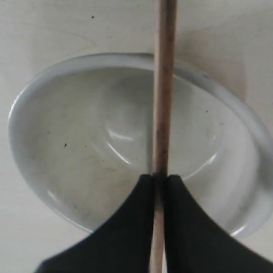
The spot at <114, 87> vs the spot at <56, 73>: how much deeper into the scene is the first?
about 0.052 m
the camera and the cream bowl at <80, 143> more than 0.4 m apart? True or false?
false
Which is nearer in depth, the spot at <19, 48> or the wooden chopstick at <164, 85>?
the wooden chopstick at <164, 85>
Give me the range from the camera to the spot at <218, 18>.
about 0.132 m
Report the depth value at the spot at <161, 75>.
about 0.101 m
